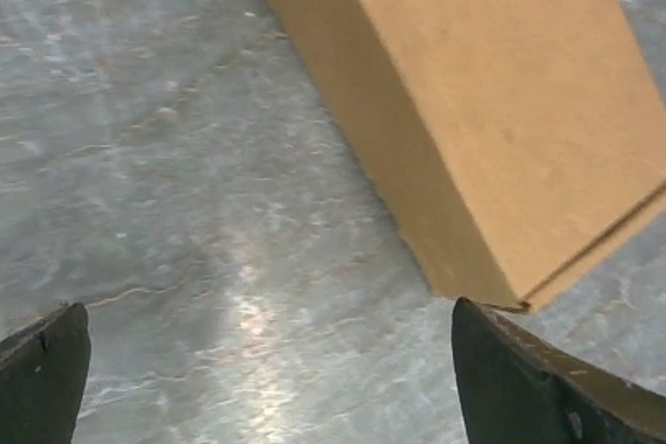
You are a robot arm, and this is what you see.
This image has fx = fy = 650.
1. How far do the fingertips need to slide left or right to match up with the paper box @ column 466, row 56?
Right 6.3 cm
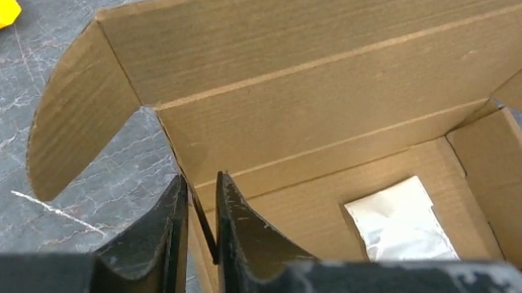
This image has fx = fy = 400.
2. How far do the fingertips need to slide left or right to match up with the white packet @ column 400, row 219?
Right 11.8 cm
